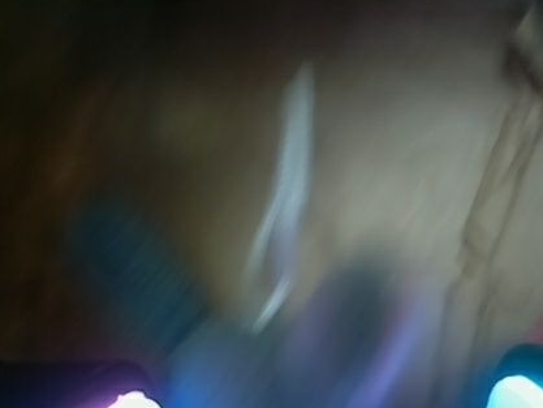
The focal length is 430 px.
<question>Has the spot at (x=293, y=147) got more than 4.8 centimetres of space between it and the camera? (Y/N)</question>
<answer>Y</answer>
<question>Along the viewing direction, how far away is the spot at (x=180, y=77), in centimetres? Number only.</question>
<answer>11.0</answer>
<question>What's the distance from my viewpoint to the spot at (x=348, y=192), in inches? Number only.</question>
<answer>3.9</answer>
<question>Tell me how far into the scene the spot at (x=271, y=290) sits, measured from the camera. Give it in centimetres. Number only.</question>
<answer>9.8</answer>
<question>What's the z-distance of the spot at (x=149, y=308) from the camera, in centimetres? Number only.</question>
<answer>10.3</answer>
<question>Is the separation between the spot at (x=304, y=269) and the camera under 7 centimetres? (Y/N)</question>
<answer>N</answer>
